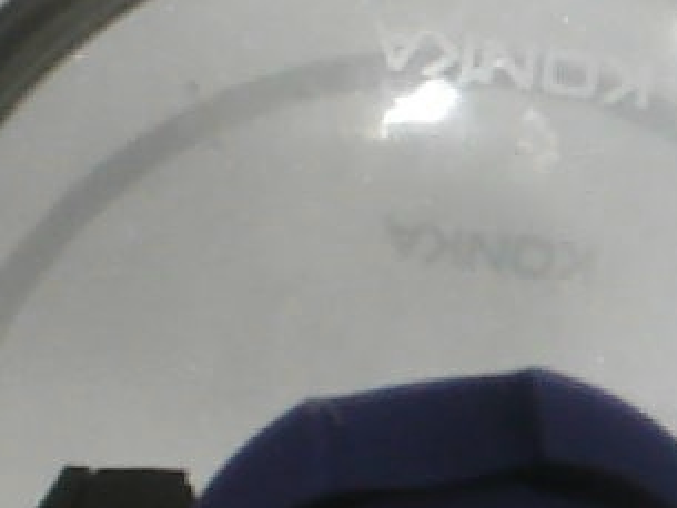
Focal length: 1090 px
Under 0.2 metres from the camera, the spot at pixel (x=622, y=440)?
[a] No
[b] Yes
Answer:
[b]
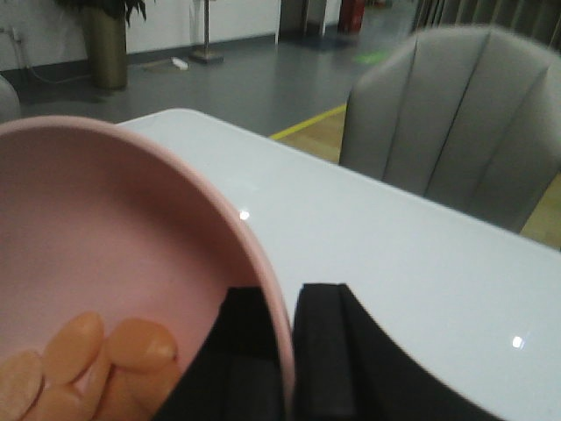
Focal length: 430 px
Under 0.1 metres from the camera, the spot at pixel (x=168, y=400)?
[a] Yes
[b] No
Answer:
[a]
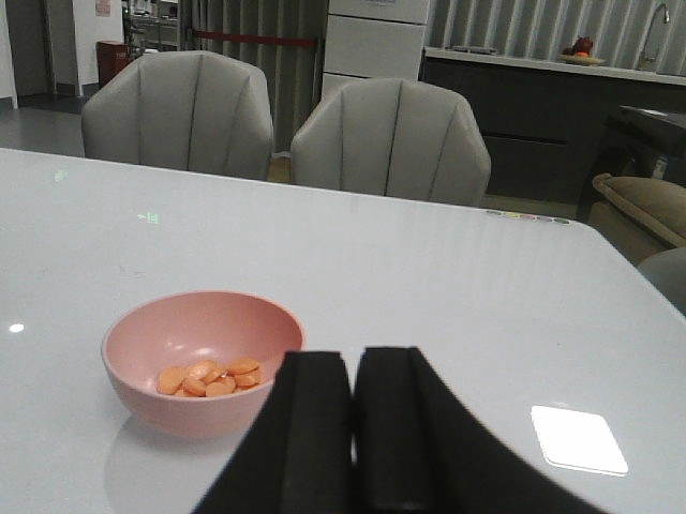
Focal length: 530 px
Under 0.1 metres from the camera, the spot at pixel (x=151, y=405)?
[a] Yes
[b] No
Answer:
[b]
